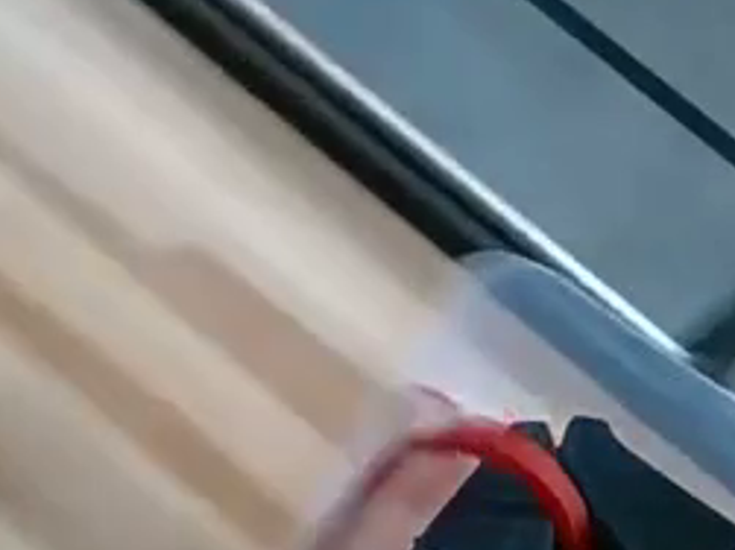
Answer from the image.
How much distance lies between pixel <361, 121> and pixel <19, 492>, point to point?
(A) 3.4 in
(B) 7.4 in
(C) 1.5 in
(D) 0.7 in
(B) 7.4 in
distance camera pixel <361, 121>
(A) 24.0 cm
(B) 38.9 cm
(B) 38.9 cm
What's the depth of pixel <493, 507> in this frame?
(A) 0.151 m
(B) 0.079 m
(B) 0.079 m
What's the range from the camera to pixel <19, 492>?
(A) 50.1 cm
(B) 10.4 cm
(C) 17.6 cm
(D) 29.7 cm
(D) 29.7 cm
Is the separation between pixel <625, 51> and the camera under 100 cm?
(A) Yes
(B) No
(B) No
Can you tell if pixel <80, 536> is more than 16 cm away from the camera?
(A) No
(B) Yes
(B) Yes
